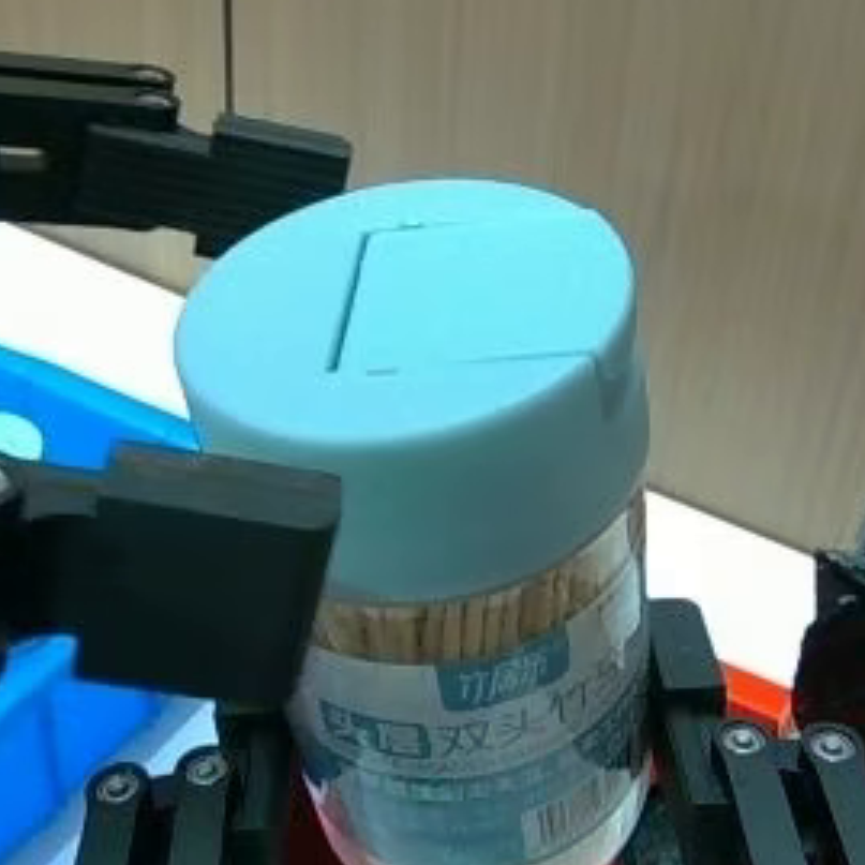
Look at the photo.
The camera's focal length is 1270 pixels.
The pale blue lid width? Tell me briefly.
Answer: The width across the pale blue lid works out to 1.6 inches.
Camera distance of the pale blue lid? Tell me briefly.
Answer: The pale blue lid has a depth from the camera of 4.5 inches.
